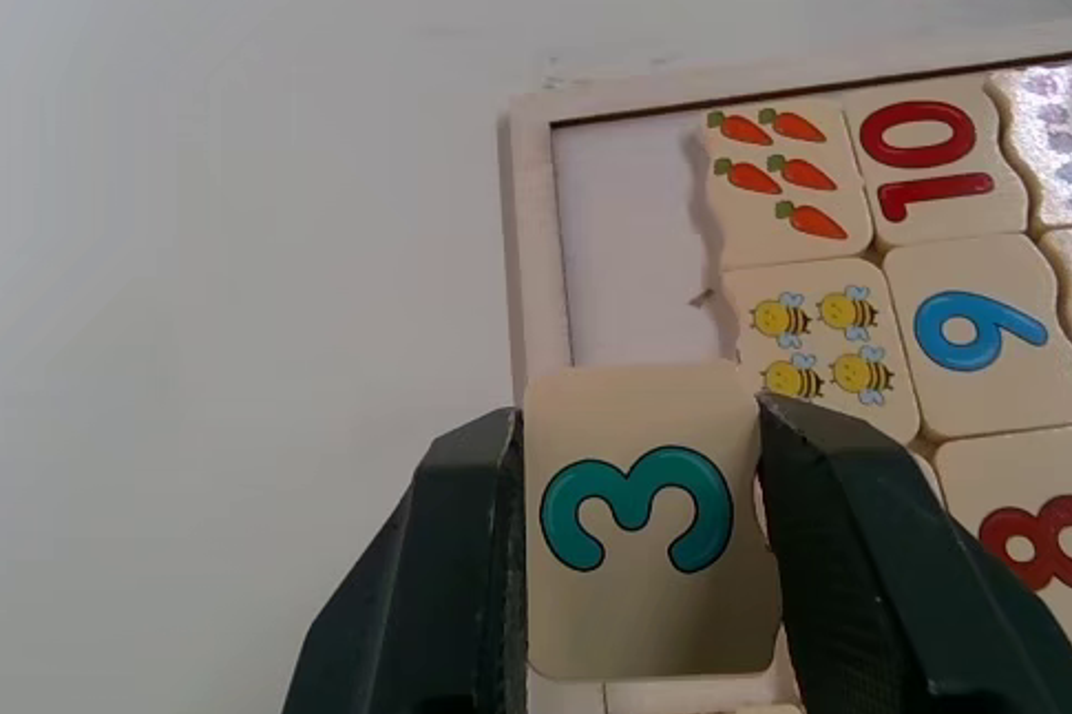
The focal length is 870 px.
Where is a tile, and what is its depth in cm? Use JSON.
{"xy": [648, 542], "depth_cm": 9.4}
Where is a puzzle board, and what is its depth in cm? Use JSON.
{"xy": [531, 197], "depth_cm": 17.1}
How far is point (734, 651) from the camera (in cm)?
9.5
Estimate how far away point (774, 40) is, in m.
0.183
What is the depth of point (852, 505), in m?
0.072
